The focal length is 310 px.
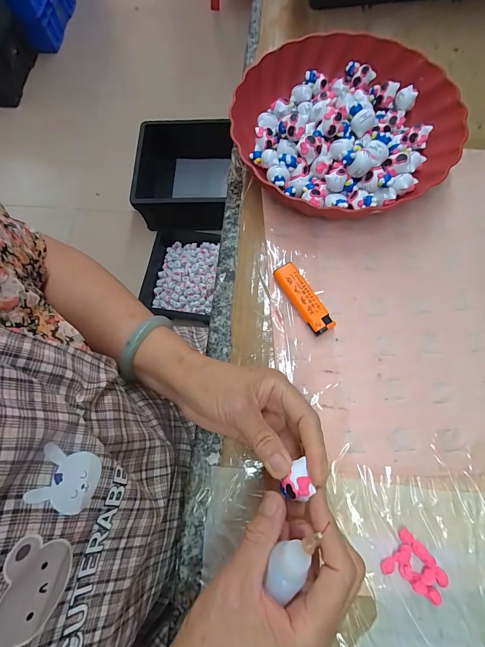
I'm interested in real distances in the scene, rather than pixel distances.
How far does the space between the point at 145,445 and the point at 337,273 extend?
0.818ft

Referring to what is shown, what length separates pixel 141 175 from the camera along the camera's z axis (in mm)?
1452

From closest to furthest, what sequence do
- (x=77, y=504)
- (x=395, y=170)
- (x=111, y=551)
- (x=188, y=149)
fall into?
1. (x=77, y=504)
2. (x=111, y=551)
3. (x=395, y=170)
4. (x=188, y=149)

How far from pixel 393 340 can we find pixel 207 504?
0.766 ft

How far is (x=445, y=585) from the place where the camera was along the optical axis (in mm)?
244

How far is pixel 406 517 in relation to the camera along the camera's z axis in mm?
264

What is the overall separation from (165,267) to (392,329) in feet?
3.225

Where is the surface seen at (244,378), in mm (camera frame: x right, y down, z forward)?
(2, 44, 251)

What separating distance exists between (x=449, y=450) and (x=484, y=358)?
0.318ft

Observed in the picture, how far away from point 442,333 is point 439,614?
0.759 ft

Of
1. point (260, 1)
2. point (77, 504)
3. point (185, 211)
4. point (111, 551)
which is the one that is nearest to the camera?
point (77, 504)

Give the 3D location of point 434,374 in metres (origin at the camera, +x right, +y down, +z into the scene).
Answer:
(0.184, 0.049, 0.302)

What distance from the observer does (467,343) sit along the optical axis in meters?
0.310

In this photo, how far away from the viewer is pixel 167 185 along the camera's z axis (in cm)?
148.5

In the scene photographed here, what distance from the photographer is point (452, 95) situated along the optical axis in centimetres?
35.2

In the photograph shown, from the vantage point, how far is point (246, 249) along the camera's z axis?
358 mm

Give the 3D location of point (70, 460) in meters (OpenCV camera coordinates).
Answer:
(-0.100, 0.080, 0.183)

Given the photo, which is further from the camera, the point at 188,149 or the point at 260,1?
the point at 188,149

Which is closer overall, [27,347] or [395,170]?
[27,347]

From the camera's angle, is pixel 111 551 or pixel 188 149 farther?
pixel 188 149

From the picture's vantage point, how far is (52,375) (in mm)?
195

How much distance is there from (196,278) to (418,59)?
823 mm

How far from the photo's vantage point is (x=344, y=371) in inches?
11.98
